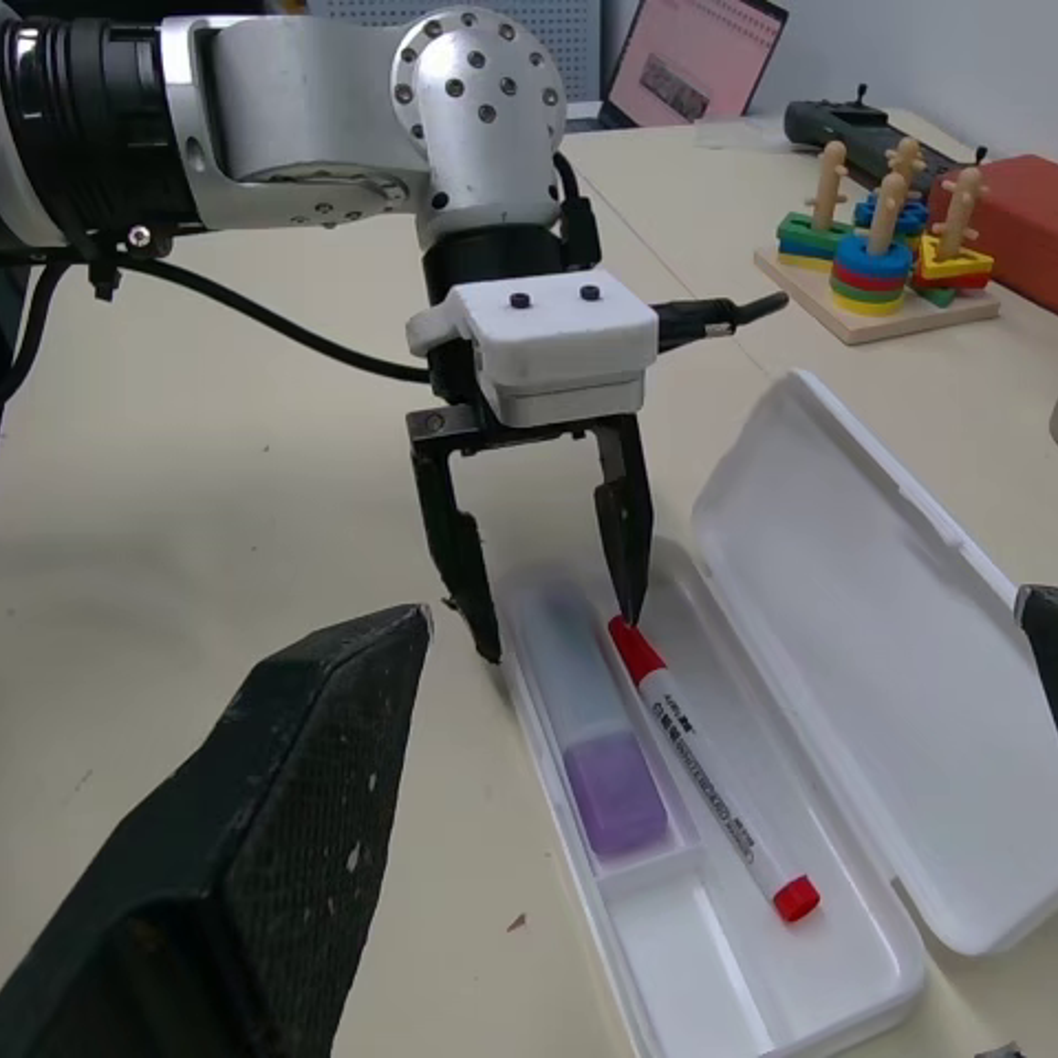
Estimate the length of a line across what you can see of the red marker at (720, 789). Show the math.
True size ≈ 12.8 cm
Opposite edges: (609, 623), (806, 916)
Apparent size = √((806 − 609)² + (916 − 623)²) = 353 px
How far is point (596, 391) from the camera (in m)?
0.250
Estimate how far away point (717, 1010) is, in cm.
24.7
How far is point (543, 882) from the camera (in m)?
0.277
